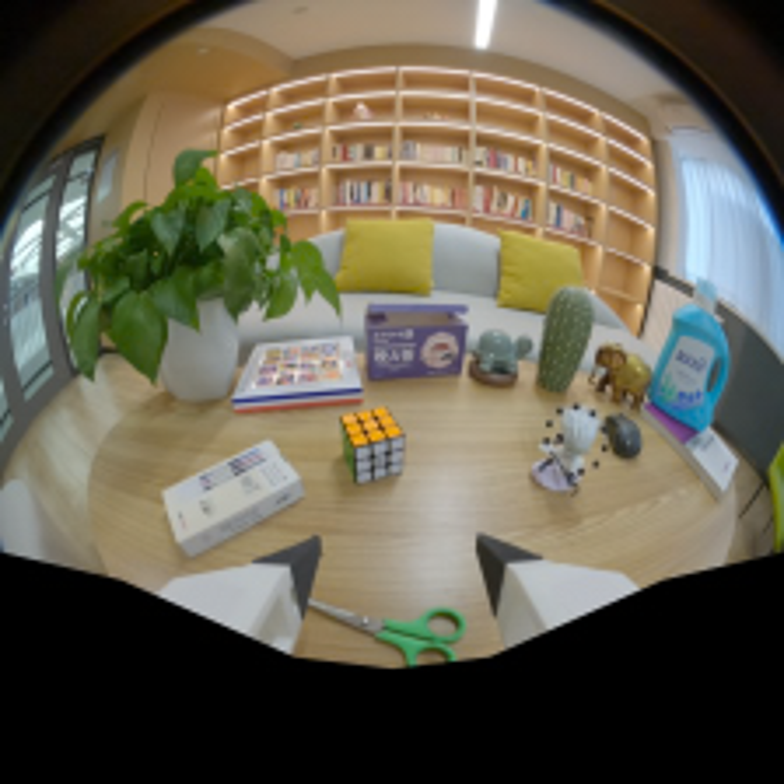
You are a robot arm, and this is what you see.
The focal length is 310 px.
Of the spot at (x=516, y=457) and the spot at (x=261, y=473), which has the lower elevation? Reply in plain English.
The one that's lower is the spot at (x=516, y=457).
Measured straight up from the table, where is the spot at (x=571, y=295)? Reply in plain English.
Relative to the table, the height of the spot at (x=571, y=295) is 6.6 inches.
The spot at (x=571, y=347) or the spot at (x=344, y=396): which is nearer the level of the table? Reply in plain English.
Of the spot at (x=571, y=347) and the spot at (x=344, y=396), the spot at (x=344, y=396) is lower.
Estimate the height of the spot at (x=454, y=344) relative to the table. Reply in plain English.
Relative to the table, the height of the spot at (x=454, y=344) is 2.3 inches.
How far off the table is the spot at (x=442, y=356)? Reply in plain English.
The spot at (x=442, y=356) is 1.5 inches above the table.
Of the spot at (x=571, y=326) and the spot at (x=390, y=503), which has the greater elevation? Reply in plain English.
The one that's higher is the spot at (x=571, y=326).
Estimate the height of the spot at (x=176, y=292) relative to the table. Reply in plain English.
The spot at (x=176, y=292) is 7.7 inches above the table.
